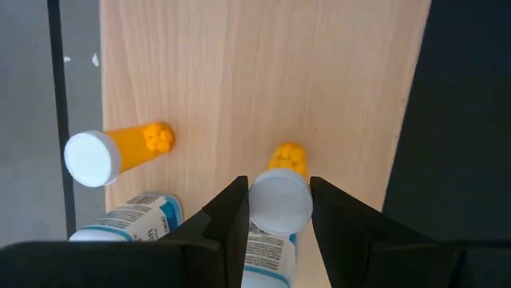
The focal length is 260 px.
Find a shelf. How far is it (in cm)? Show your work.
Location: (263, 80)
Edges: (104, 108), (404, 108)
Apparent size = 404 − 104 = 300 px
Actual size ≈ 18.9 cm
Depth = focal length × actual size ÷ apparent size = 260 × 18.9 ÷ 300 = 16.4 cm
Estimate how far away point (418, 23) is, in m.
0.129
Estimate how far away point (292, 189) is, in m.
0.094
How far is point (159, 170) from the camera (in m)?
0.177
